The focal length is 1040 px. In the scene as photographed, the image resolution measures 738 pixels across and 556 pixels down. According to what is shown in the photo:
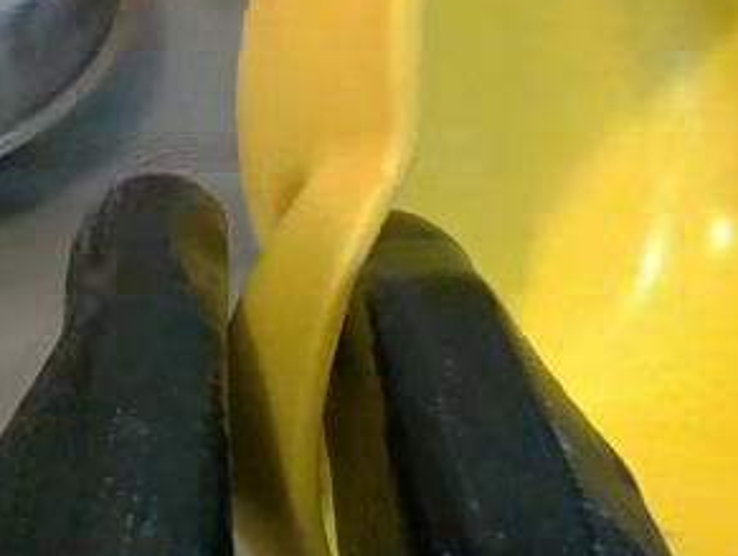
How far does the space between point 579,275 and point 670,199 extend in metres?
0.021

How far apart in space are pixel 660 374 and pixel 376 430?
0.113 m

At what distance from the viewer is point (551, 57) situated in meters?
0.171

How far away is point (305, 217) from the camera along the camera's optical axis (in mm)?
82

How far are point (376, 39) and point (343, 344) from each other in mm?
24

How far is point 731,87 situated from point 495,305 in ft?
0.397

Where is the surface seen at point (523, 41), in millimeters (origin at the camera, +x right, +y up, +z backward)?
(24, 38, -167)

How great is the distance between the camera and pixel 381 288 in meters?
0.076

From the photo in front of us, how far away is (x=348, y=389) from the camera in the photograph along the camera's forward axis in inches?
3.00

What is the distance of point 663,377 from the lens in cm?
17.4

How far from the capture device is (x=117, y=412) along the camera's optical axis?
64 mm

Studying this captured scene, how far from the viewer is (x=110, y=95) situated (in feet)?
1.023

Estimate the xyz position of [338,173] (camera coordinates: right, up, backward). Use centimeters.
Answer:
(-0.3, 0.8, -8.1)

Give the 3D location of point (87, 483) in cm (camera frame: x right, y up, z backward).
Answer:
(-1.6, -1.2, -6.0)

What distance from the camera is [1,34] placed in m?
0.259

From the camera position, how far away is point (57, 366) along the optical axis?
0.068 metres

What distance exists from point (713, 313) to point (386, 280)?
0.378ft
